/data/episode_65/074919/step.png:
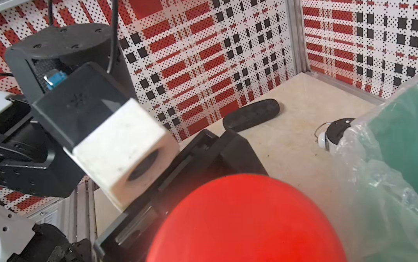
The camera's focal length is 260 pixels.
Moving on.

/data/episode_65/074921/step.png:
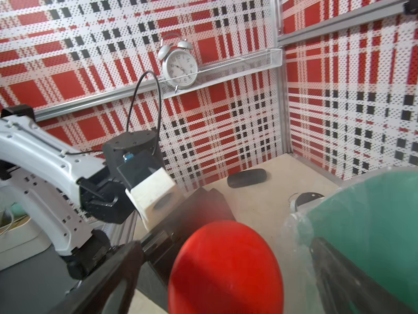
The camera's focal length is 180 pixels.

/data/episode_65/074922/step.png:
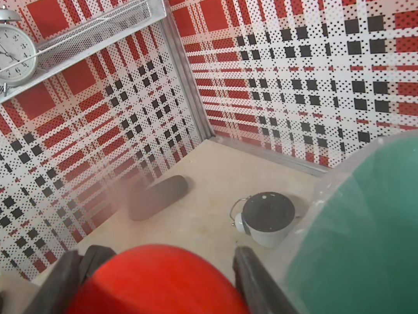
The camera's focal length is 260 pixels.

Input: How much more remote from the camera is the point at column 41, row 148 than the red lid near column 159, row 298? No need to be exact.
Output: From the camera, the point at column 41, row 148 is more distant than the red lid near column 159, row 298 by 51 centimetres.
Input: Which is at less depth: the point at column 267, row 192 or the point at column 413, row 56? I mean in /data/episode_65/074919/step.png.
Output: In the comparison between the point at column 267, row 192 and the point at column 413, row 56, the closer to the camera is the point at column 267, row 192.
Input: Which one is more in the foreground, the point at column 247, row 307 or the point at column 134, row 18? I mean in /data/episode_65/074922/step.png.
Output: Looking at the point at column 247, row 307 and the point at column 134, row 18, what sits nearer the lens is the point at column 247, row 307.
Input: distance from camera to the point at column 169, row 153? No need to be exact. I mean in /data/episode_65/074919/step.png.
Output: The point at column 169, row 153 has a depth from the camera of 13 centimetres.
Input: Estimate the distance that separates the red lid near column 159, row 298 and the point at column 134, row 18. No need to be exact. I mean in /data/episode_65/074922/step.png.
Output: The straight-line distance between the red lid near column 159, row 298 and the point at column 134, row 18 is 64 centimetres.
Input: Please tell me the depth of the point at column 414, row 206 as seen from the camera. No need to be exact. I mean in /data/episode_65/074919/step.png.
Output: The distance between the camera and the point at column 414, row 206 comes out to 13 centimetres.
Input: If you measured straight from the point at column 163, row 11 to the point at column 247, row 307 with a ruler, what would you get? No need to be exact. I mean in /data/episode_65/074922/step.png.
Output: The segment joining the point at column 163, row 11 and the point at column 247, row 307 has a length of 63 centimetres.
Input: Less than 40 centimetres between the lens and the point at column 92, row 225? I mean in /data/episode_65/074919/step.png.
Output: nope
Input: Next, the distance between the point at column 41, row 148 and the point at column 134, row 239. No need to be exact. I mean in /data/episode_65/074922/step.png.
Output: distance from the point at column 41, row 148 to the point at column 134, row 239 is roughly 31 centimetres
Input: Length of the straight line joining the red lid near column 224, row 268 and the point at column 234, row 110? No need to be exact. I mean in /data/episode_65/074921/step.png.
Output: From the red lid near column 224, row 268 to the point at column 234, row 110 it is 72 centimetres.
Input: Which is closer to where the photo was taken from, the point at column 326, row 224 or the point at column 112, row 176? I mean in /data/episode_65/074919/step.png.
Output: Looking at the point at column 326, row 224 and the point at column 112, row 176, what sits nearer the lens is the point at column 326, row 224.
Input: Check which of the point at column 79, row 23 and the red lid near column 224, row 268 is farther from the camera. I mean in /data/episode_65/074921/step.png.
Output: Between the point at column 79, row 23 and the red lid near column 224, row 268, the more distant from the lens is the point at column 79, row 23.
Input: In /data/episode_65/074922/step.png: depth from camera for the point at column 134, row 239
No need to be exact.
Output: The camera sees the point at column 134, row 239 at a depth of 60 centimetres.
